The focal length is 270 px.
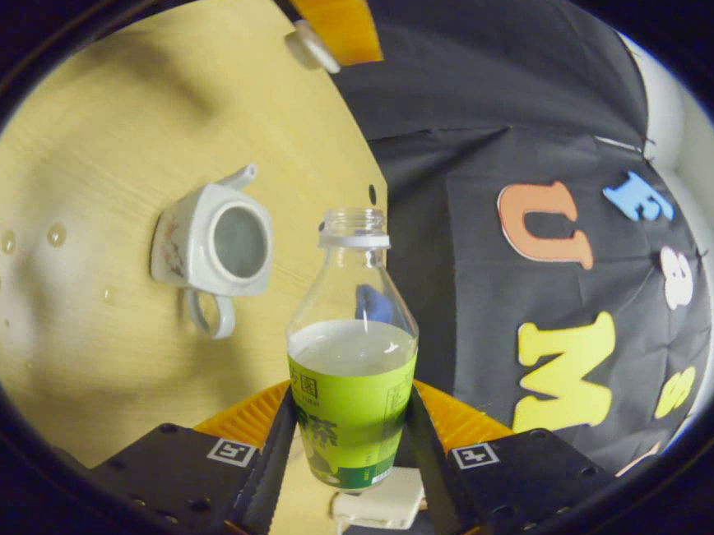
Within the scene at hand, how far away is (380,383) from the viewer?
9.3cm

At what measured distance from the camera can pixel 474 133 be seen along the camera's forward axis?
0.829 metres

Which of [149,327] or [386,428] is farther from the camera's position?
[149,327]

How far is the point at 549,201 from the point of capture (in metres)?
0.659

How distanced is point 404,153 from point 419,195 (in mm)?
262

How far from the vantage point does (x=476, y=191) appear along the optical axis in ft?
2.421

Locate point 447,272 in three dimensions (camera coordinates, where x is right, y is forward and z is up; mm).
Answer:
(233, 651, -14)

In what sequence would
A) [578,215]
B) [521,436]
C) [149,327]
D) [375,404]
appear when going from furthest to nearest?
1. [578,215]
2. [149,327]
3. [375,404]
4. [521,436]

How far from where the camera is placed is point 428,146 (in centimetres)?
88.3

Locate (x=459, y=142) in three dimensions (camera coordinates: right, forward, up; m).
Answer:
(0.391, 0.845, 0.545)

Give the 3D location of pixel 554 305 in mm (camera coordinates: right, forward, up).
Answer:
(508, 531, -110)

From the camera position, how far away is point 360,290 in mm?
103

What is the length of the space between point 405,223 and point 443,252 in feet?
0.510

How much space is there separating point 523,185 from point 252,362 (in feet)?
3.000

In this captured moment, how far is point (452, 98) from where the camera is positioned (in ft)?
2.273

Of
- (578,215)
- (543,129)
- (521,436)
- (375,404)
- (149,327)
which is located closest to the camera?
(521,436)

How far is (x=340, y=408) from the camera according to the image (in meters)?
0.092

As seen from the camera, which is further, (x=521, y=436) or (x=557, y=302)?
(x=557, y=302)

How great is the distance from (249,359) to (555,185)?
1.012 m

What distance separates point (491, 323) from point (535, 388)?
0.228 m

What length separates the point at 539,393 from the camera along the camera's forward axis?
0.447 metres

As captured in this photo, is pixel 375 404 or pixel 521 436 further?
pixel 375 404

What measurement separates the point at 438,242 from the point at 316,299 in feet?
2.111
